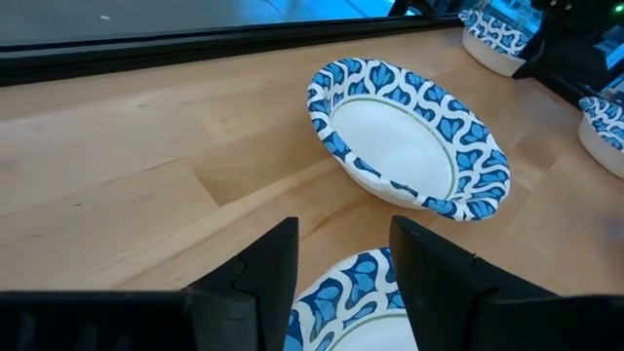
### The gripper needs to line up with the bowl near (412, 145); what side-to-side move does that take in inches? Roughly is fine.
Maybe 3 inches to the right.

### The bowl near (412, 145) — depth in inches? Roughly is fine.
12 inches.

